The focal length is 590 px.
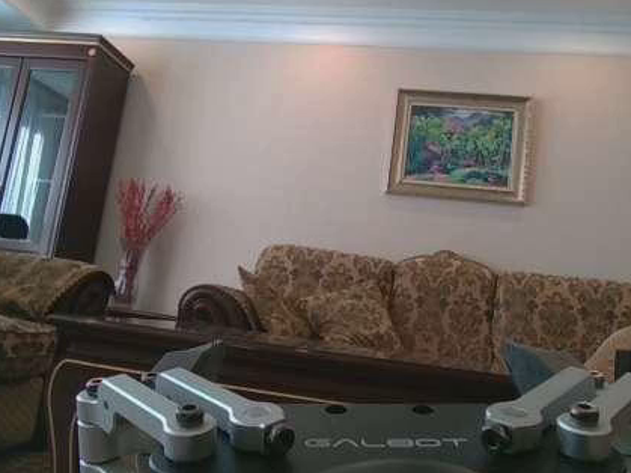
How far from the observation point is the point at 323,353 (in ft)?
4.175

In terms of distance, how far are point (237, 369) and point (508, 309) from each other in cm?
195.9

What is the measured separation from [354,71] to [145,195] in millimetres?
1506

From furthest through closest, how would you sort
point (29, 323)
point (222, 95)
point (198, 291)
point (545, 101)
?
point (222, 95) > point (545, 101) > point (198, 291) > point (29, 323)

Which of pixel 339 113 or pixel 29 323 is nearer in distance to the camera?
pixel 29 323

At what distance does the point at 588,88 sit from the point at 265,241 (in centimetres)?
209.5

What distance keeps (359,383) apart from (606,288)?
2.081 m

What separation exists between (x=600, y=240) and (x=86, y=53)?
124.70 inches

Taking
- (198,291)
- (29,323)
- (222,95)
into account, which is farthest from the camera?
(222,95)

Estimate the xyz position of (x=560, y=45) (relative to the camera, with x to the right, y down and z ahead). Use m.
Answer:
(1.458, -1.133, 3.401)

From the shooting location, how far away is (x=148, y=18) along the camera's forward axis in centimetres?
399.0

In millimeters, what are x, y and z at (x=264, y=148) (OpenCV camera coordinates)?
(-318, -550, 3672)

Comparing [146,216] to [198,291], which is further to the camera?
[146,216]

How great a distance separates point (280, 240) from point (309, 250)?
1.234 ft

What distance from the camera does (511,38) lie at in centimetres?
346.8

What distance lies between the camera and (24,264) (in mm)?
2173

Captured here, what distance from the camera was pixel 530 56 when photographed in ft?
11.252

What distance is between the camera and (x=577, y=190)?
3.248m

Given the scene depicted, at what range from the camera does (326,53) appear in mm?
3699

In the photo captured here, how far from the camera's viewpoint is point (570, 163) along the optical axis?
129.16 inches

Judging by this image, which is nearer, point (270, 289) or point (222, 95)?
point (270, 289)

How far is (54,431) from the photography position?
1.326 metres

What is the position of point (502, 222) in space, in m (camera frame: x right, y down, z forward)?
(1.059, -0.082, 3.306)
